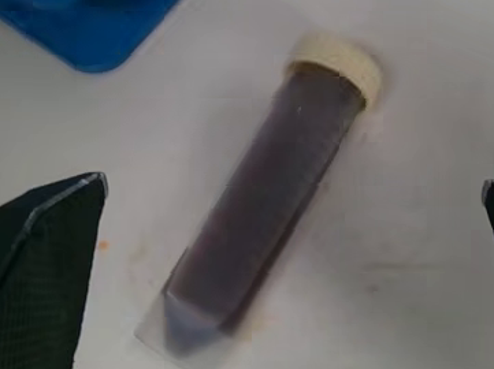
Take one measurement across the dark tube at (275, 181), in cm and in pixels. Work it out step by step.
Physical span ≈ 13.0 cm
Edges: (175, 361), (353, 44)
Span in the image = sqrt((353 - 175)^2 + (361 - 44)^2) = 364 px
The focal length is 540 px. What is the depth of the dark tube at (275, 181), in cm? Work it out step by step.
Depth = focal length * physical span / span in the image = 540 * 13.0 / 364 = 19.3 cm
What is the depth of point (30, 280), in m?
0.069
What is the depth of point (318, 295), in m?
0.185
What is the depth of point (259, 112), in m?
0.214
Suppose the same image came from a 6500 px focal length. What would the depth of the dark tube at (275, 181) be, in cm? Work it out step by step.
Depth = focal length * physical span / span in the image = 6500 * 13.0 / 364 = 232.1 cm
